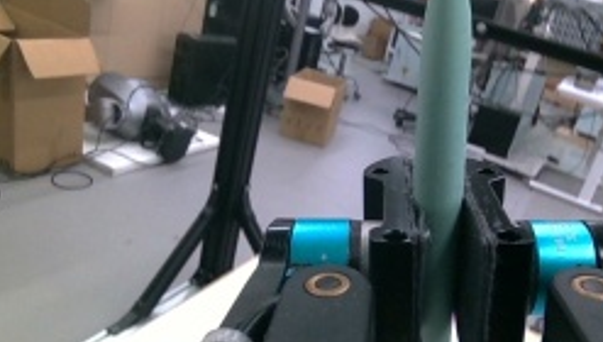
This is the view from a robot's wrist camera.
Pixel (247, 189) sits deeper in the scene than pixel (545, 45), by 0.52 meters.
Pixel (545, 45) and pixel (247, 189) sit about 0.90 meters from each other.
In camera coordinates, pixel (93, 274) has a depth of 1.70 meters.
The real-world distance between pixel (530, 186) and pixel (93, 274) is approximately 2.62 meters.
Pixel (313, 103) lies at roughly 3.03 meters from the camera.
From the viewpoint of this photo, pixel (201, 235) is 1.56 meters away.
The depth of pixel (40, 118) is 2.10 meters.
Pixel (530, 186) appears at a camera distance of 3.25 meters.
